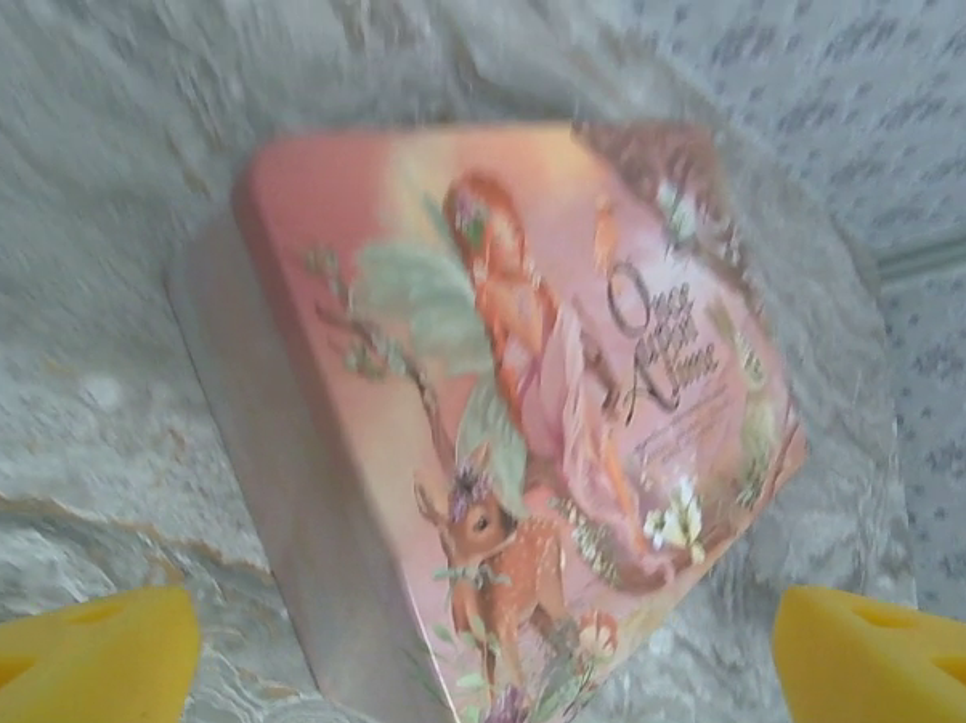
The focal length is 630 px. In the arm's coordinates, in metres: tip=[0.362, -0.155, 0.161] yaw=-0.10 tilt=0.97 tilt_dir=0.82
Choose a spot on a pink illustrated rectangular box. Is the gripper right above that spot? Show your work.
Pink illustrated rectangular box: pixel (487, 359)
Going straight down, the gripper lands at: (182, 587)
Offset right in the picture: about 0.052 m
Offset up in the picture: about 0.065 m
Picture right, in the arm's axes = (cos(yaw), sin(yaw)) = (cos(-0.10), sin(-0.10)) = (0.995, -0.100)
Picture up, in the arm's axes = (-sin(yaw), cos(yaw)) = (0.100, 0.995)
Move = offset right * picture right + offset up * picture up = 0.052 * (0.995, -0.100) + 0.065 * (0.100, 0.995) = (0.058, 0.059) m
Goal = tip + move = (0.362, -0.155) + (0.058, 0.059) = (0.420, -0.096) m
Length of the move = sqrt(0.058^2 + 0.059^2) = 0.083 m
Lined up (within 0.02 m)? 0.083 >= 0.02, so no
